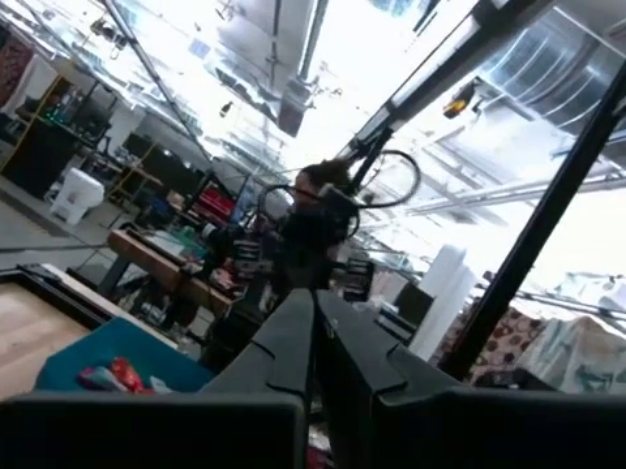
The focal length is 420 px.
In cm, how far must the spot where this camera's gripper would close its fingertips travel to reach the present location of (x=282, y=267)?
42.0

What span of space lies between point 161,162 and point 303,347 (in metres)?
5.688

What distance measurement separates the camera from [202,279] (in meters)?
1.875

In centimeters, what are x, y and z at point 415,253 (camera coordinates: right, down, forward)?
(126.1, 23.7, 539.2)

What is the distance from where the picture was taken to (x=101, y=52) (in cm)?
521.7

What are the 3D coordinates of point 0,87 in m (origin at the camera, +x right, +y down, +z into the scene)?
(-3.807, -1.793, 4.821)

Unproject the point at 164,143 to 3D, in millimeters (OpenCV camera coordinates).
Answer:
(-1940, -1186, 5392)

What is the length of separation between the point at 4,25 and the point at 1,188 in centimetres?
195.7

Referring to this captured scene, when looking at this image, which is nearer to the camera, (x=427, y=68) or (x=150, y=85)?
(x=427, y=68)

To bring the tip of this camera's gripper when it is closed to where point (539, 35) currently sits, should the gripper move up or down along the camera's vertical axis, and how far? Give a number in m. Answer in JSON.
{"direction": "up", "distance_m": 1.003}

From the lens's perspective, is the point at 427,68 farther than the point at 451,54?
Yes

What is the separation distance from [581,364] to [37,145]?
587.2cm

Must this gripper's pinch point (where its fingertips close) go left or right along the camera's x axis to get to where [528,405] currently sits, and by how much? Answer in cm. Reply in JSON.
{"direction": "right", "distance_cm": 1.8}

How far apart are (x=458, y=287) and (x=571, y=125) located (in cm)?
283.4

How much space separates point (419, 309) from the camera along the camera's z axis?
4.779m

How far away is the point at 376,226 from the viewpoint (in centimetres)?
545.1

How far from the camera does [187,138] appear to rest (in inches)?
213.98

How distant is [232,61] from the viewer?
5.263 m

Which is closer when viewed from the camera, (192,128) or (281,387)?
(281,387)

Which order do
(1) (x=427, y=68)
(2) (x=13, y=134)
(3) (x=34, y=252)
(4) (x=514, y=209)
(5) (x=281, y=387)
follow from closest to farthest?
1. (5) (x=281, y=387)
2. (1) (x=427, y=68)
3. (3) (x=34, y=252)
4. (4) (x=514, y=209)
5. (2) (x=13, y=134)

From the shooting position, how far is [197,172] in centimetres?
537.8

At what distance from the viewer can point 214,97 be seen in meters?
5.497

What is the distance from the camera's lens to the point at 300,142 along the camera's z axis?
542.5 centimetres

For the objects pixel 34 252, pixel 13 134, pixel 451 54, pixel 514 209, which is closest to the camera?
pixel 451 54

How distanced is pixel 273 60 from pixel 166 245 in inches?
139.97

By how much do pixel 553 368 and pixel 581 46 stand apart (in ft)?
6.056

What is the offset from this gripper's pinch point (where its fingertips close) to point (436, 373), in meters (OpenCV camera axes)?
(0.018, 0.002, -0.043)
